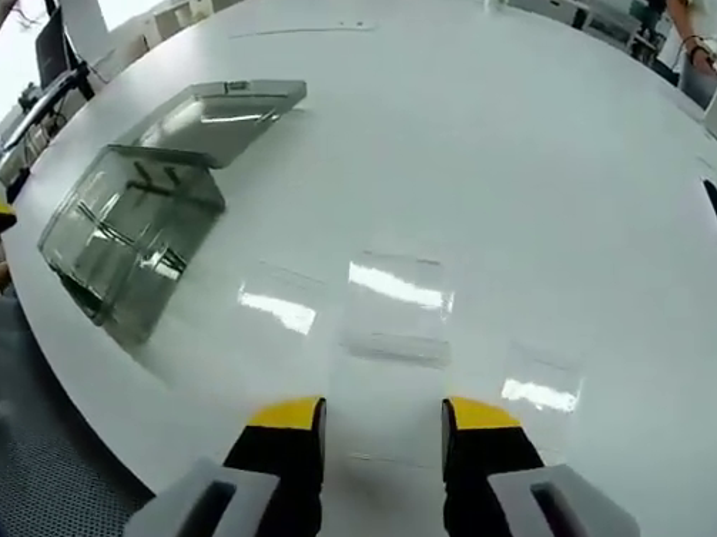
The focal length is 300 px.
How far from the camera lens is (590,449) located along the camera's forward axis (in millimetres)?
100

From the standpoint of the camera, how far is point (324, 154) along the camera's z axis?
0.21m

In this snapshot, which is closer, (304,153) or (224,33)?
(304,153)

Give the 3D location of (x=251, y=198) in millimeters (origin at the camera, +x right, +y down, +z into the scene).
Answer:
(-75, -48, 195)

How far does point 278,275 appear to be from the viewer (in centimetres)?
16.5

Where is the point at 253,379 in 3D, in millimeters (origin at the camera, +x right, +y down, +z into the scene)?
(-54, 56, 138)

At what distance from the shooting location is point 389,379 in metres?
0.13

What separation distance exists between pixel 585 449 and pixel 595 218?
6.27 inches

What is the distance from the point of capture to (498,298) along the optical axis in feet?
0.48

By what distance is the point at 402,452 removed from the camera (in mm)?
116

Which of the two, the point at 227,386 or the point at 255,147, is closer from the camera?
the point at 227,386

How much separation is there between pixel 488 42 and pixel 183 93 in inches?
17.35

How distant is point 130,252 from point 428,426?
0.768ft

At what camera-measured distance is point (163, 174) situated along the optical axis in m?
0.19

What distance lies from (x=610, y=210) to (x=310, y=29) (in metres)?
0.52

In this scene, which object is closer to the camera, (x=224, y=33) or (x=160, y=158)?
(x=160, y=158)

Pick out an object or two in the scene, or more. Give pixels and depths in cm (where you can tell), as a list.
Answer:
- dual guide fixture [129,225]: 19.7 cm
- white table [492,133]: 21.5 cm
- clear flat divider [392,302]

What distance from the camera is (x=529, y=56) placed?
0.32m
